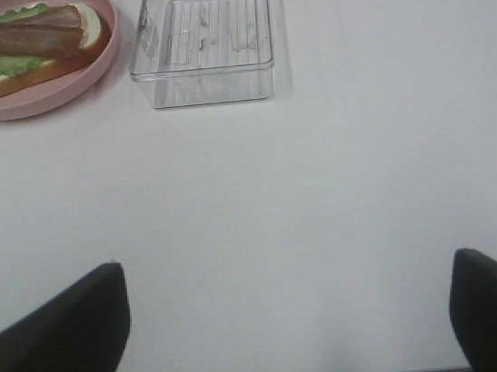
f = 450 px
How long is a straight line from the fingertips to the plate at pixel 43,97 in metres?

0.395 meters

